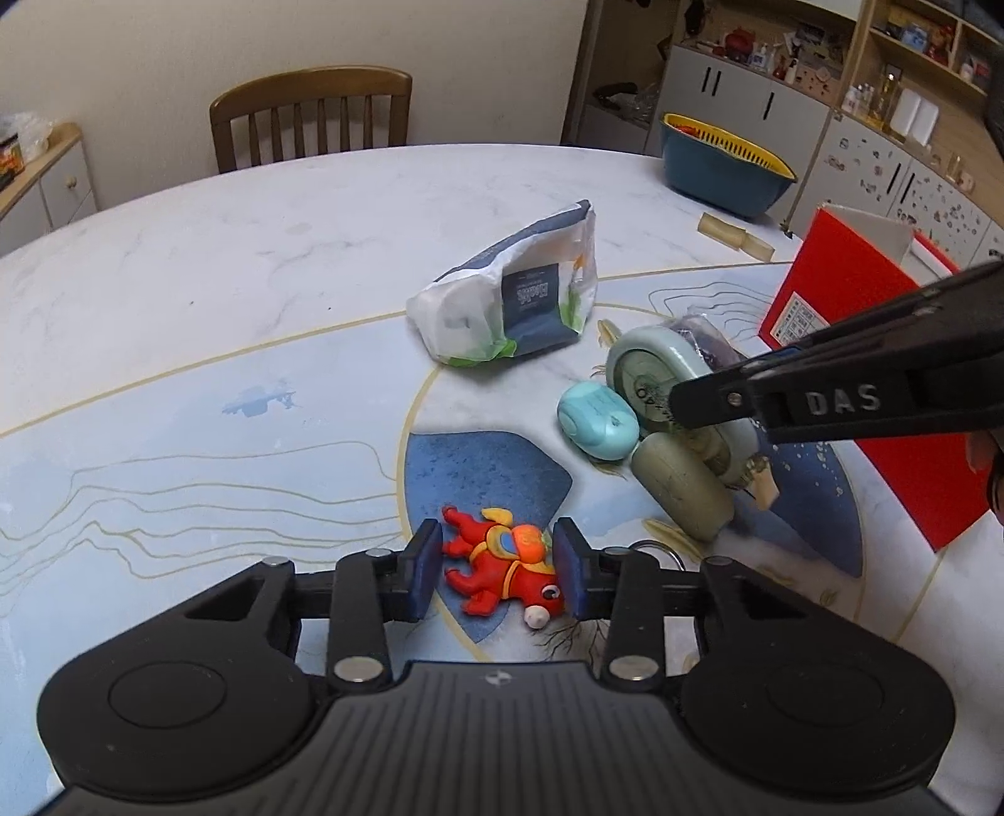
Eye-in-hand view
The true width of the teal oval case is forty millimetres.
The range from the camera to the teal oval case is one hundred ninety-seven millimetres.
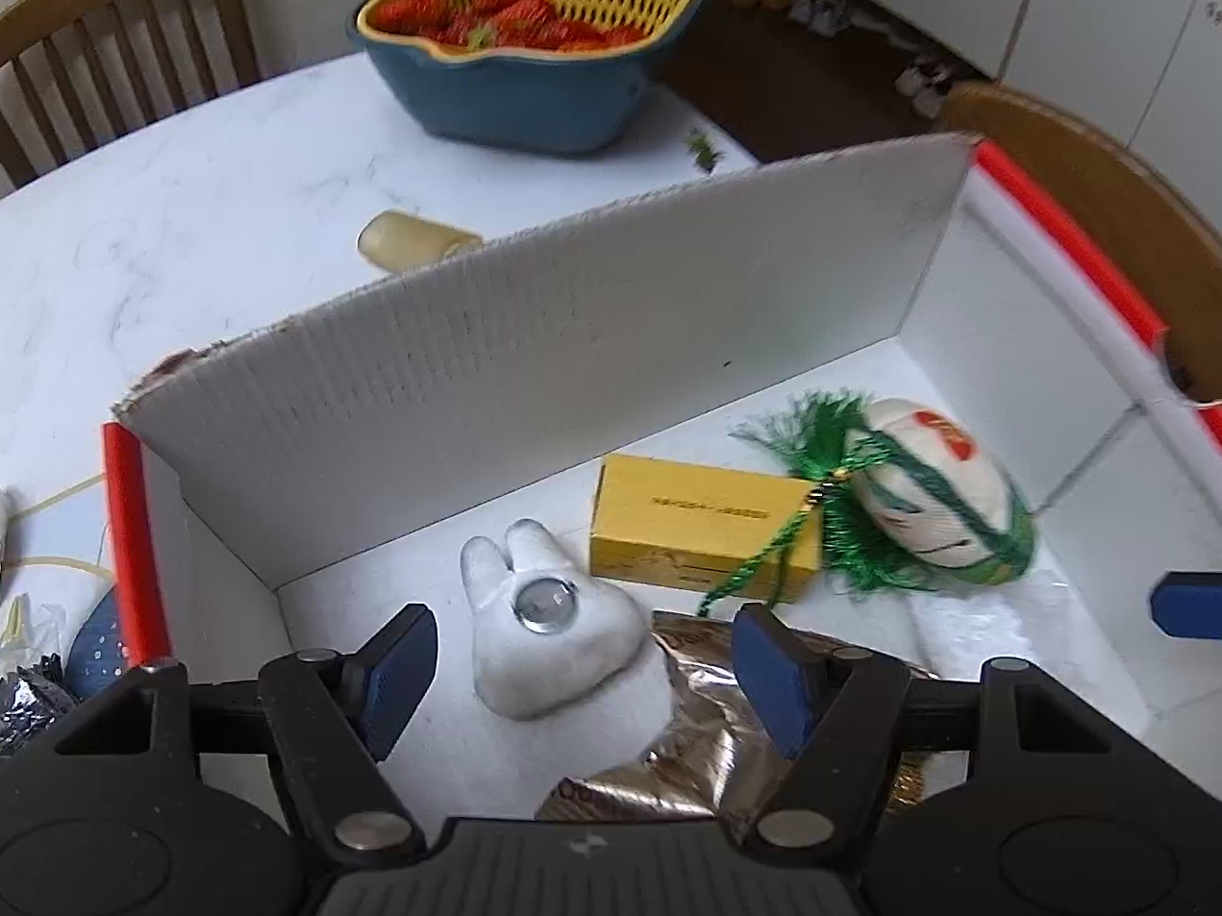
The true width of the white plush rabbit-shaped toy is fifty-four millimetres.
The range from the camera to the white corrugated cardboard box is two hundred twelve millimetres.
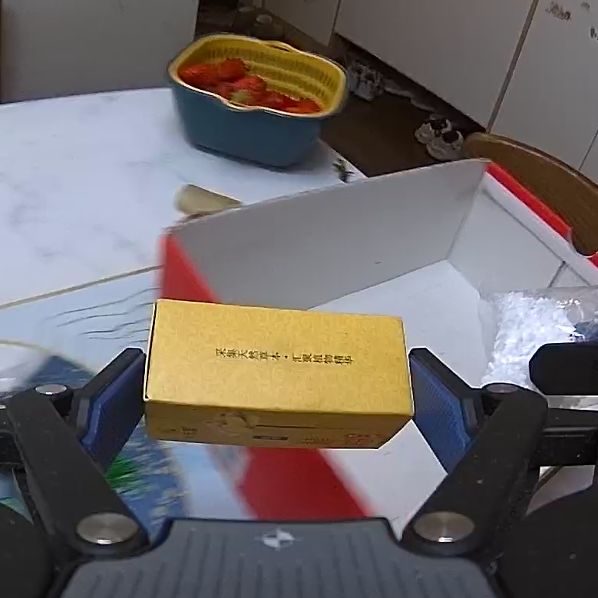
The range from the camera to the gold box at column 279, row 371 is one hundred thirty-eight millimetres.
